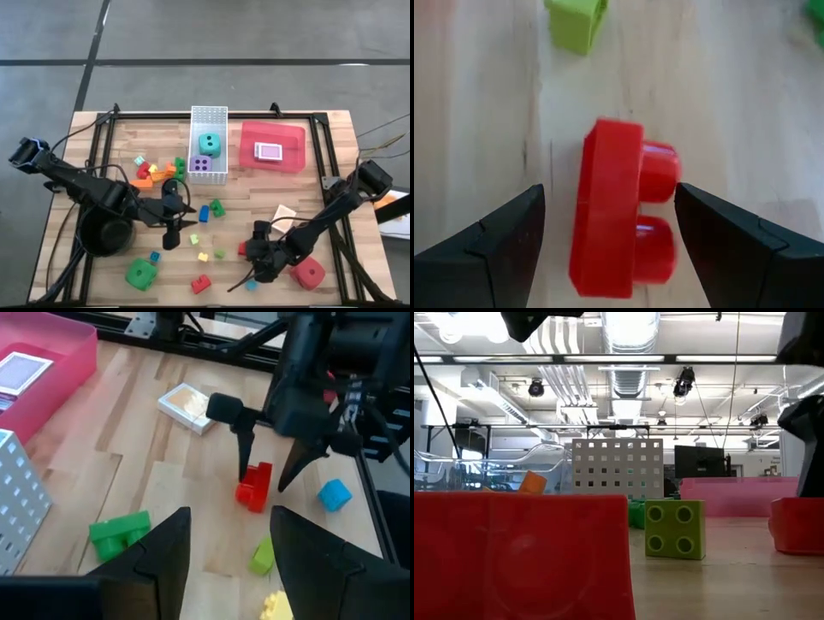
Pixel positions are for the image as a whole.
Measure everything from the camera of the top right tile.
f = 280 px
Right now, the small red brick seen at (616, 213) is 0.010 meters from the gripper tips.
